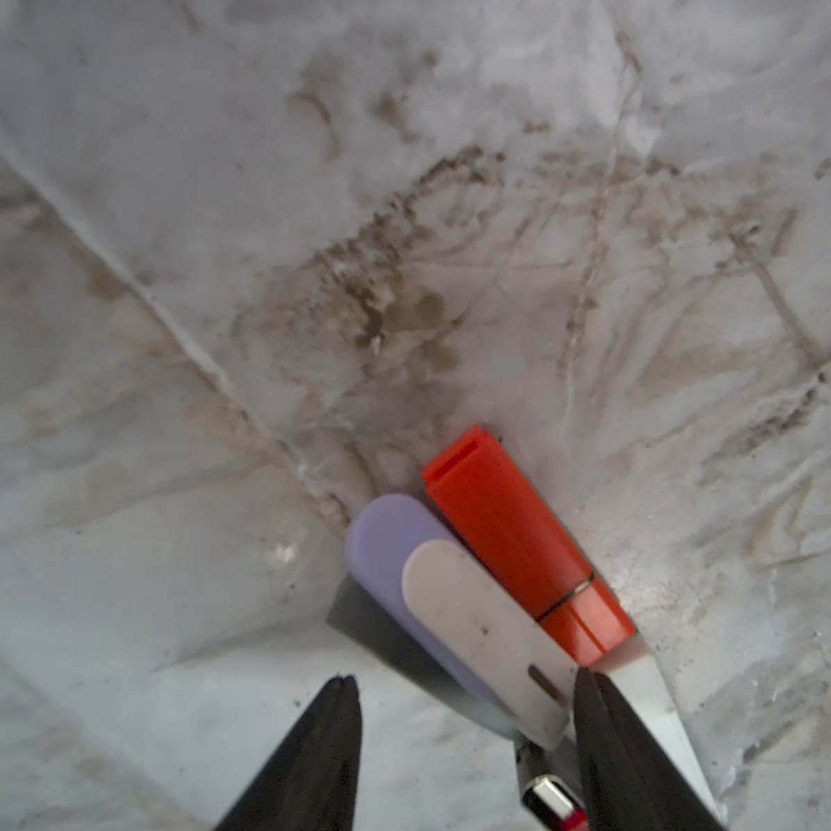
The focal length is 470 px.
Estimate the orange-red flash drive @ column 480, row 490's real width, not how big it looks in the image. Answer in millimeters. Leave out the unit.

17

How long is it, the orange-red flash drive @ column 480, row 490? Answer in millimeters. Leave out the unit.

55

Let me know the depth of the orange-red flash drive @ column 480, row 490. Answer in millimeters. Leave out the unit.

93

